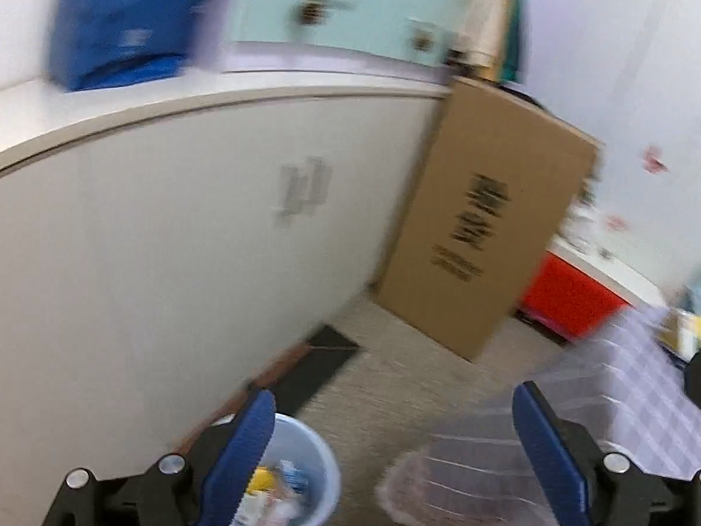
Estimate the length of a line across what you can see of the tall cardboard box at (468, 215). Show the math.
Physical span ≈ 41.6 cm
Endpoints: (416, 187), (543, 255)
Apparent span = √((543 − 416)² + (255 − 187)²) = 144 px
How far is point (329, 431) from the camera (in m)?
0.893
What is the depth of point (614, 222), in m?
1.394
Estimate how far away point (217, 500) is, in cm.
6.8
